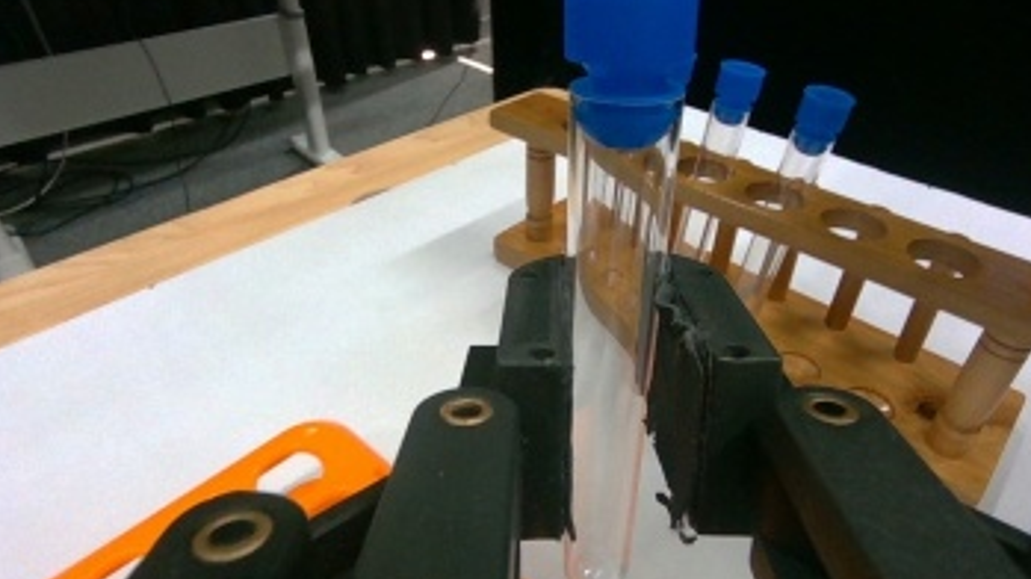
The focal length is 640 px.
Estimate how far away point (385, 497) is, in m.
0.060
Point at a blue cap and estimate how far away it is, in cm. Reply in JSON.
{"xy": [825, 104], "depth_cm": 20.9}
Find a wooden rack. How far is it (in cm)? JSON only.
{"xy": [952, 403], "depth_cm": 22.3}
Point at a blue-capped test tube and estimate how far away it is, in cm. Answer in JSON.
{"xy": [630, 31], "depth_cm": 5.9}
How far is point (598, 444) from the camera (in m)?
0.089
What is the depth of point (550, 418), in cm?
7.9
